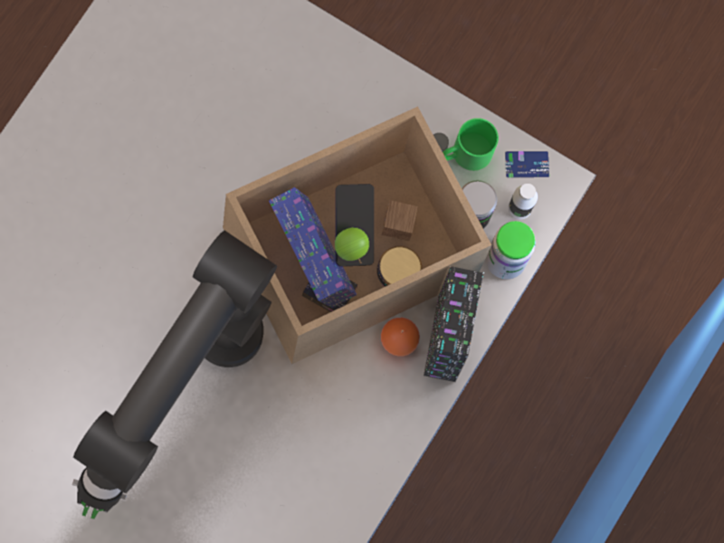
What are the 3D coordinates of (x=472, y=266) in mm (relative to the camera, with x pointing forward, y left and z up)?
(4938, -209, 9)

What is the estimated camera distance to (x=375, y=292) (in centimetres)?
479.5

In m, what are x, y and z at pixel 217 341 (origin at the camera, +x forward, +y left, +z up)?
(4.902, 0.271, -0.132)

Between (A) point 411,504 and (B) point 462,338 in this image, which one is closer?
(B) point 462,338

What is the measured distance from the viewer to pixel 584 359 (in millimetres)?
5812

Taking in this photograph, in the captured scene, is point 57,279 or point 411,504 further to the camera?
point 411,504

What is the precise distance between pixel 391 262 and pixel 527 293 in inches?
35.36

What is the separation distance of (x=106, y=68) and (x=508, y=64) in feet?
3.99

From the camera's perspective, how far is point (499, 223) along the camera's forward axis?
5.08 m

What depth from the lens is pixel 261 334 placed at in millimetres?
4948

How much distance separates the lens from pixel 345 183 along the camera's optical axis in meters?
5.08

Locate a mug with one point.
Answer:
(474, 145)

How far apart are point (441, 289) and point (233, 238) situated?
594 millimetres

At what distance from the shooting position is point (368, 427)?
16.246 ft

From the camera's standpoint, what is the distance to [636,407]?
219.84 inches

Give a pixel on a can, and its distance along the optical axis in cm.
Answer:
[397, 264], 500.3 cm

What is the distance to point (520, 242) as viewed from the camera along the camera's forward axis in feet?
16.14

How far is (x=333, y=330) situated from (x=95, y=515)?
1.833 feet

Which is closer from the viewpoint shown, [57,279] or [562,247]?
[57,279]
